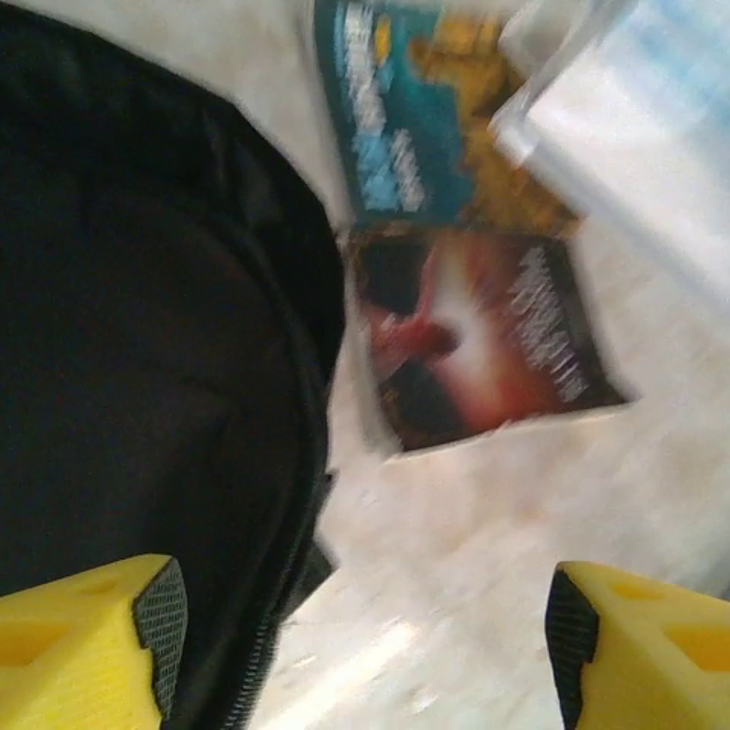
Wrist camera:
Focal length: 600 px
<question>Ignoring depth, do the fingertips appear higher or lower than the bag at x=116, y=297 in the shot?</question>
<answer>lower</answer>
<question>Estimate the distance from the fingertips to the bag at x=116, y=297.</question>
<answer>7.4 inches</answer>
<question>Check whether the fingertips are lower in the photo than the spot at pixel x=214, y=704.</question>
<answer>no</answer>
